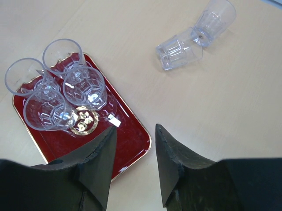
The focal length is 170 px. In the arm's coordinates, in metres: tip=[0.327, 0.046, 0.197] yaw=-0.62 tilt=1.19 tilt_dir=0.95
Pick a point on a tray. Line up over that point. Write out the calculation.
Tray: pixel (130, 134)
Going straight down, the gripper lands at: (138, 146)
Error right in the picture ≈ -0.015 m
Error up in the picture ≈ 0.023 m
Picture right, in the arm's axes = (cos(yaw), sin(yaw)) = (cos(-0.62), sin(-0.62)) = (0.814, -0.581)
Picture up, in the arm's axes = (-sin(yaw), cos(yaw)) = (0.581, 0.814)
Move = error right * picture right + error up * picture up = -0.015 * (0.814, -0.581) + 0.023 * (0.581, 0.814) = (0.001, 0.027) m
Goal = tip + move = (0.327, 0.046) + (0.001, 0.027) = (0.328, 0.073) m
Distance to move = sqrt(0.001^2 + 0.027^2) = 0.027 m
Lined up to begin with (within 0.02 m)? 0.027 >= 0.02, so no
